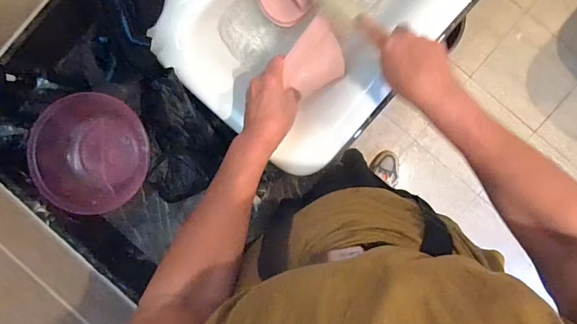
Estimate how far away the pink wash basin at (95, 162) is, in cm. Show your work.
Edges: (87, 92), (87, 216)
True size ≈ 21.0 cm
Size in pixels = 216 - 92 = 124 px
Focal length ≈ 380 px
Distance from the camera = focal length × true size / size in pixels = 380 × 21.0 / 124 = 64.4 cm
